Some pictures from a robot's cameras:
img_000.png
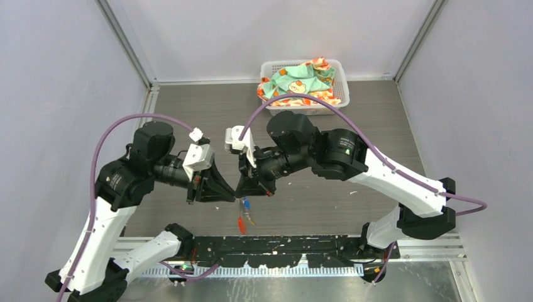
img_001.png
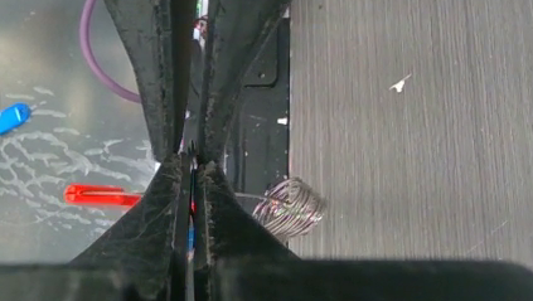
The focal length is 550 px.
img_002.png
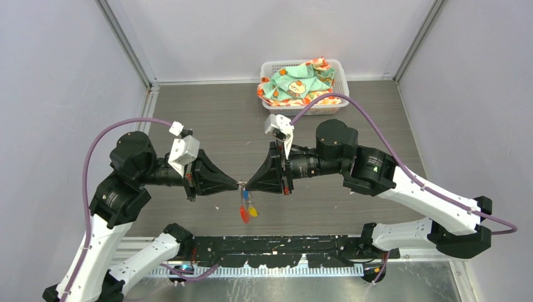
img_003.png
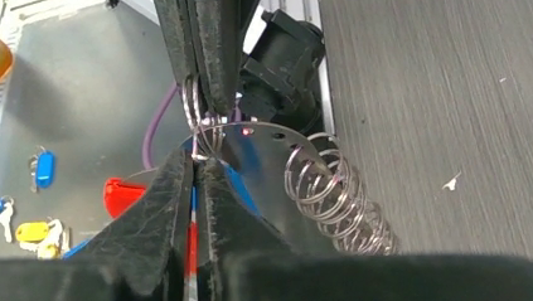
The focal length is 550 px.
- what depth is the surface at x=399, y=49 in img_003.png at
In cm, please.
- In camera coordinates, the surface at x=399, y=49 in img_003.png has a depth of 60.8 cm.
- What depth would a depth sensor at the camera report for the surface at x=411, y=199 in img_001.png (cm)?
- The surface at x=411, y=199 in img_001.png has a depth from the camera of 49.7 cm.
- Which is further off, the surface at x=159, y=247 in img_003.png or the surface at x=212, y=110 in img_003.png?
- Of the surface at x=159, y=247 in img_003.png and the surface at x=212, y=110 in img_003.png, the one sitting further away is the surface at x=212, y=110 in img_003.png.
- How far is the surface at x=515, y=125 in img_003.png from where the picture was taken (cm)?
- The distance between the camera and the surface at x=515, y=125 in img_003.png comes out to 53.9 cm.
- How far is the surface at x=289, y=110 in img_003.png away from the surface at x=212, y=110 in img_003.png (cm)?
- The straight-line distance between the surface at x=289, y=110 in img_003.png and the surface at x=212, y=110 in img_003.png is 34.1 cm.
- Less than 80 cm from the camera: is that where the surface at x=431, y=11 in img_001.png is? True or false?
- true
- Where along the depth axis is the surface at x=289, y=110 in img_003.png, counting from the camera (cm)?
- In camera coordinates, the surface at x=289, y=110 in img_003.png has a depth of 49.0 cm.
